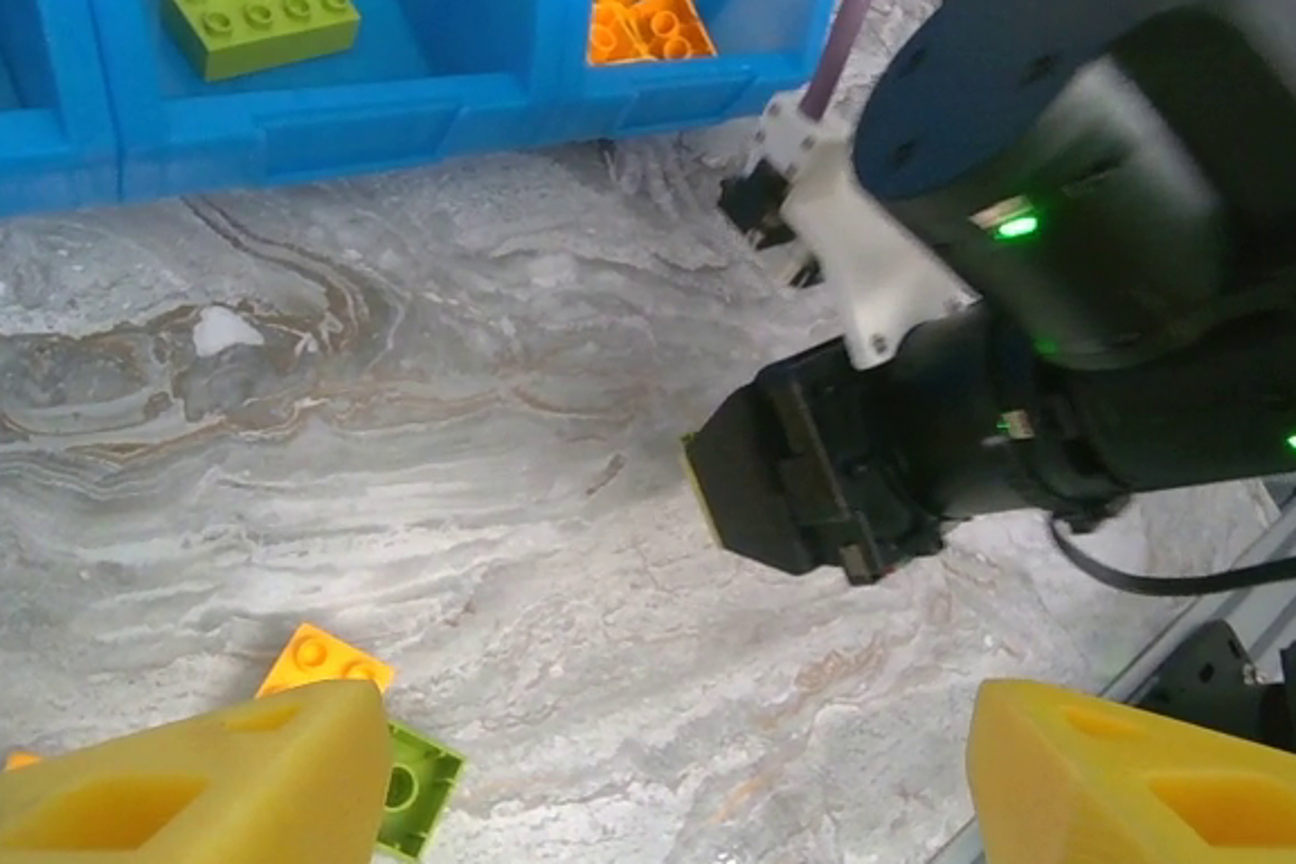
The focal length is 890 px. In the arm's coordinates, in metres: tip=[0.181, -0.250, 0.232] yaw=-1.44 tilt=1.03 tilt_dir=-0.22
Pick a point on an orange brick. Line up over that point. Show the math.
Orange brick: pixel (311, 655)
Where the gripper would land: (322, 815)
Gap right in the picture ≈ -0.014 m
Gap up in the picture ≈ 0.042 m
Picture right, in the arm's axes = (cos(yaw), sin(yaw)) = (cos(-1.44), sin(-1.44)) = (0.130, -0.991)
Picture up, in the arm's axes = (-sin(yaw), cos(yaw)) = (0.991, 0.130)
Move = gap right × picture right + gap up × picture up = -0.014 × (0.130, -0.991) + 0.042 × (0.991, 0.130) = (0.040, 0.019) m
Target = tip + move = (0.181, -0.250) + (0.040, 0.019) = (0.221, -0.231) m
Length of the move = √(0.040² + 0.019²) = 0.044 m
Lined up before the move (within 0.02 m)? 0.044 ≥ 0.02, so no
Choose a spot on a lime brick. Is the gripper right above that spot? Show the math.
Lime brick: pixel (237, 23)
Where the gripper would land: (322, 815)
Gap right in the picture ≈ -0.083 m
Gap up in the picture ≈ 0.264 m
Picture right, in the arm's axes = (cos(yaw), sin(yaw)) = (cos(-1.44), sin(-1.44)) = (0.130, -0.991)
Picture up, in the arm's axes = (-sin(yaw), cos(yaw)) = (0.991, 0.130)
Move = gap right × picture right + gap up × picture up = -0.083 × (0.130, -0.991) + 0.264 × (0.991, 0.130) = (0.251, 0.117) m
Target = tip + move = (0.181, -0.250) + (0.251, 0.117) = (0.432, -0.133) m
Length of the move = √(0.251² + 0.117²) = 0.277 m
Lined up (within 0.02 m)? 0.277 ≥ 0.02, so no
